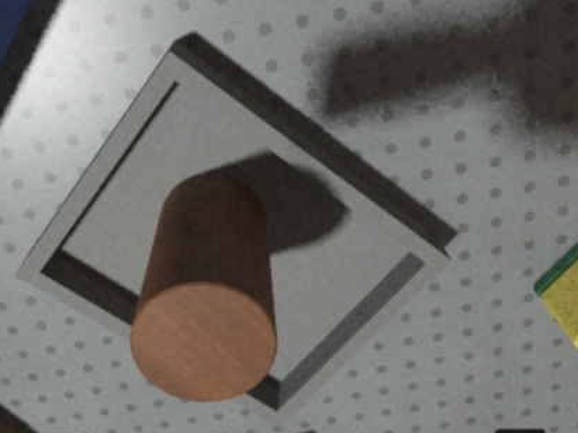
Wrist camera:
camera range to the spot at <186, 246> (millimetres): 177
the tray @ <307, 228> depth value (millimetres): 238
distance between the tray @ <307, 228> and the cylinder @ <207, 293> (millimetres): 83
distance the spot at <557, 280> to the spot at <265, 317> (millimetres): 133
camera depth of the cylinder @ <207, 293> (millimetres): 160
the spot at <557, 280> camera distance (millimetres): 248
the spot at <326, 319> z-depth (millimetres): 255
